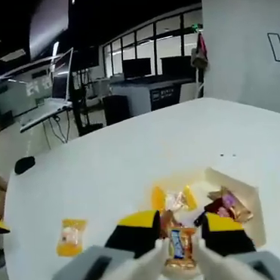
Quick one: depth of the small orange-and-blue wrapped candy @ (180, 246)?
a: 0.2 ft
b: 0.3 ft
c: 0.5 ft
d: 0.1 ft
b
Quick one: depth of the tray @ (256, 210)?
a: 0.4 ft
b: 1.2 ft
c: 0.6 ft
d: 0.8 ft
c
Quick one: depth of pixel (215, 108)?
a: 2.5 ft
b: 1.3 ft
a
